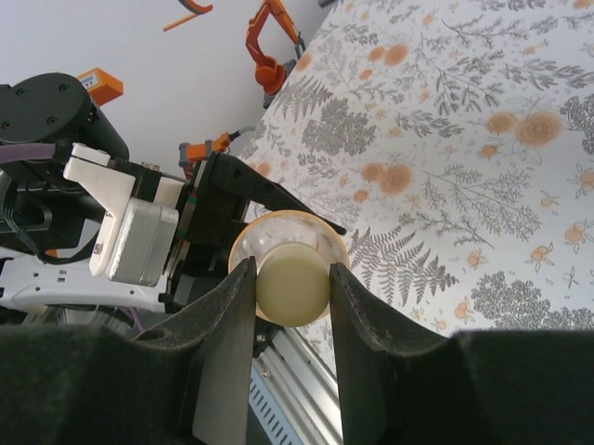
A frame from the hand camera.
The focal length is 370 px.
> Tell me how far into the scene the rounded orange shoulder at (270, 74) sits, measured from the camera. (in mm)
Somewhere near 798mm.
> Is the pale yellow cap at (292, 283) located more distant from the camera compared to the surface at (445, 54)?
No.
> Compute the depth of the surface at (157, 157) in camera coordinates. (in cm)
Somewhere near 74.5cm.
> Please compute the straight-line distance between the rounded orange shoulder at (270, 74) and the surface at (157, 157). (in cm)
Around 30.1cm.
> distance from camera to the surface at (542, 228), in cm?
I'd say 37.1cm.
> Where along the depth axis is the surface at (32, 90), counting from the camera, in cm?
Looks like 21.7cm.
